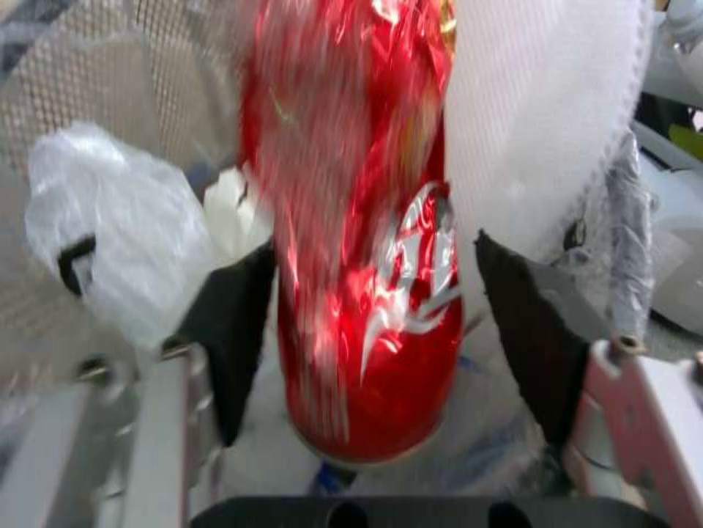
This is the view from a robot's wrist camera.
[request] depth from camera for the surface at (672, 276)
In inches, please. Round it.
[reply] Approximately 30 inches
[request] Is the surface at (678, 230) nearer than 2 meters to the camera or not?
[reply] Yes
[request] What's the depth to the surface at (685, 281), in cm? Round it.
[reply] Approximately 76 centimeters
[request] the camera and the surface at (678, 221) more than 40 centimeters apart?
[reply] Yes
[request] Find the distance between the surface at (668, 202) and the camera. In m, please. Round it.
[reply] Approximately 0.75 meters
